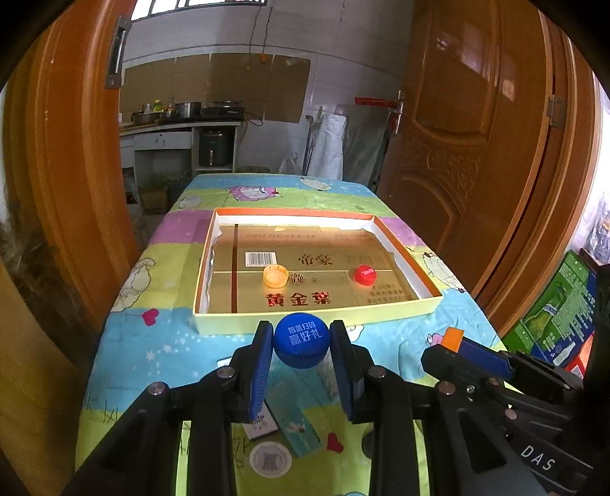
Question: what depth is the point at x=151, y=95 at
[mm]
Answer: 1369 millimetres

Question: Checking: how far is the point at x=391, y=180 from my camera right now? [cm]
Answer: 107.6 centimetres

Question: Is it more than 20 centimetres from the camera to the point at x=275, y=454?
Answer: No

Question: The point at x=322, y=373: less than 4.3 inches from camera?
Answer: No

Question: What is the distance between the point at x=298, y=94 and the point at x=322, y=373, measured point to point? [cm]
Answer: 225.0 centimetres

